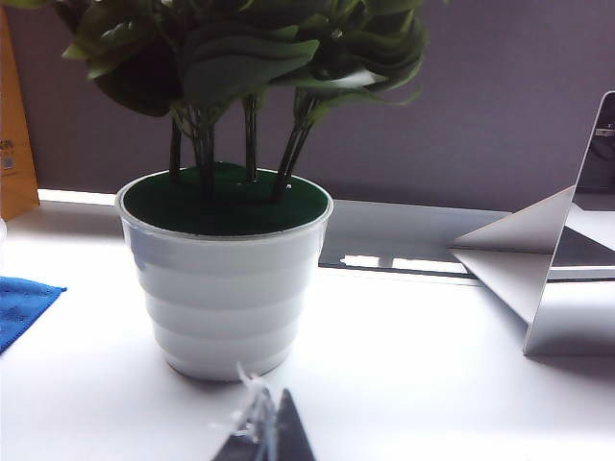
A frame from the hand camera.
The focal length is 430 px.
By how much, and which way, is the plant pot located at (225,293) off to the side of the gripper?
[A] left 0.05 metres
[B] right 0.05 metres
[A] left 0.05 metres
Where along the depth axis is the plant pot, counting from the camera?
[A] 0.29 metres
[B] 0.19 metres
[C] 0.45 metres
[D] 0.12 metres
[A] 0.29 metres
